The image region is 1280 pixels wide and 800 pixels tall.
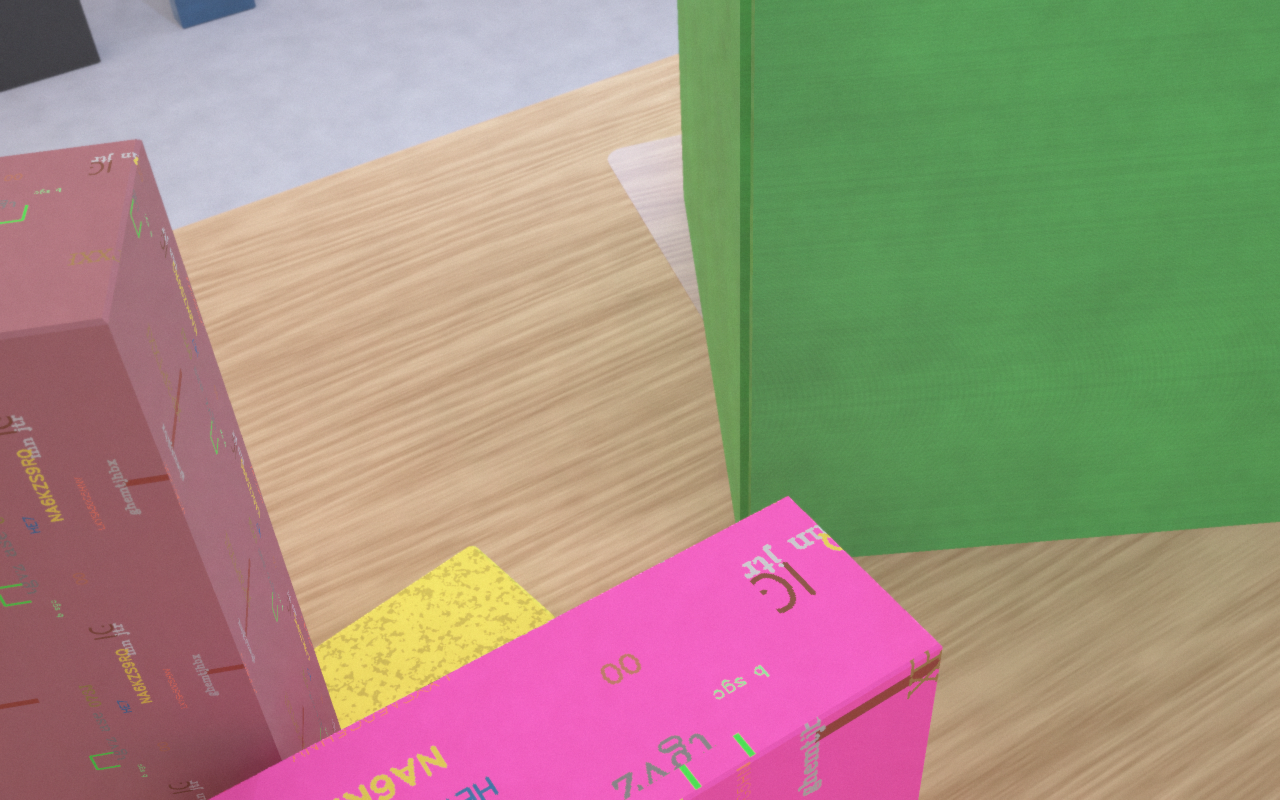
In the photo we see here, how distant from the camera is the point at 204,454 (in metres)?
0.271

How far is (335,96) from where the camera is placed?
7.111 ft

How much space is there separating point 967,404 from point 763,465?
8.1 cm

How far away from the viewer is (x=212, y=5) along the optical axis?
93.01 inches

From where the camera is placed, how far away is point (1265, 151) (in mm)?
454

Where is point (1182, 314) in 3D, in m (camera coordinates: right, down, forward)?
(0.197, -0.031, 0.499)

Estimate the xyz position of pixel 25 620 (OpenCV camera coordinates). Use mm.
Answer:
(-115, 41, 258)

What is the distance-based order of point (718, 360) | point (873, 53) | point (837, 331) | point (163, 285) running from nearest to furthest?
1. point (163, 285)
2. point (873, 53)
3. point (837, 331)
4. point (718, 360)

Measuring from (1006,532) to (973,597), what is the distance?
0.111 ft

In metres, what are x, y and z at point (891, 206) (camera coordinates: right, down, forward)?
(0.084, -0.065, 0.459)

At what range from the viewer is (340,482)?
2.053ft

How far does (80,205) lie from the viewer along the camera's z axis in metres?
0.242

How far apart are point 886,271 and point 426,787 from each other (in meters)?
0.266

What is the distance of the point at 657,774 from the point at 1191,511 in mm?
370

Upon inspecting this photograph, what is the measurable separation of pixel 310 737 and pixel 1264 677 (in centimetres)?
37.0

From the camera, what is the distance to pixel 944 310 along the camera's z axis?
0.491 meters

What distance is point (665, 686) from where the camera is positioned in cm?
29.6

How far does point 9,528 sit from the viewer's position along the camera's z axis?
24.2cm

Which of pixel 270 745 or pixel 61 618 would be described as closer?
pixel 61 618

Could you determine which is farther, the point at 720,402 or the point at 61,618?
the point at 720,402

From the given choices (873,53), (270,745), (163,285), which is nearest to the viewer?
(163,285)

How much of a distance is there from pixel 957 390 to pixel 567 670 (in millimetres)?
263

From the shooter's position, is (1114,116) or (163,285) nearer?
(163,285)
